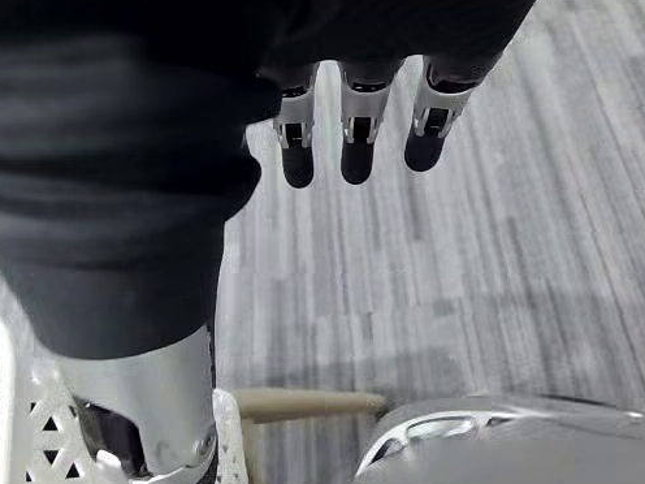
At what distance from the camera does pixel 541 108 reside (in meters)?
0.671

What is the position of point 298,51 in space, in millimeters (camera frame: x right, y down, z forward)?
(-4, -34, 72)

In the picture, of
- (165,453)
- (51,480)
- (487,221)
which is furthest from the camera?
(487,221)

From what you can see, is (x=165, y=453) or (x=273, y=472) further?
(x=273, y=472)

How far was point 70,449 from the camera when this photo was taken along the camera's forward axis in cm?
12.6

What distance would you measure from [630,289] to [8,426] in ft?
2.074

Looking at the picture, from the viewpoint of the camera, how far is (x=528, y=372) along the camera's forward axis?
512mm

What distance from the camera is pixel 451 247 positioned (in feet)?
2.056

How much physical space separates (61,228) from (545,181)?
68.7 cm

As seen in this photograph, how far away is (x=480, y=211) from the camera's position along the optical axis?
634mm

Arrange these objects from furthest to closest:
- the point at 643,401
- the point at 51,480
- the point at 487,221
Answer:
1. the point at 487,221
2. the point at 643,401
3. the point at 51,480

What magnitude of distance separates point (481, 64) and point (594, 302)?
1.763 feet

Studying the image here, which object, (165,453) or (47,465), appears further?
(47,465)

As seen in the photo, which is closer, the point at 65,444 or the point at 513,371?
the point at 65,444

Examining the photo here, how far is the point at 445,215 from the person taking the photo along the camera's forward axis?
0.655 metres

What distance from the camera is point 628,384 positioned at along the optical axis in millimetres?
467

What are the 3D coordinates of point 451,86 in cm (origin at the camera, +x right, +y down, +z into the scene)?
(4.0, -4.8, 12.5)

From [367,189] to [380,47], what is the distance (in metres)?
0.664

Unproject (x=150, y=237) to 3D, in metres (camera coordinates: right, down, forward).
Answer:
(-0.021, -0.001, 0.048)

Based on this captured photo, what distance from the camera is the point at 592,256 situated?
542mm

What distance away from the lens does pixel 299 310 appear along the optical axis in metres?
0.686

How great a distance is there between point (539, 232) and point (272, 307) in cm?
44.9
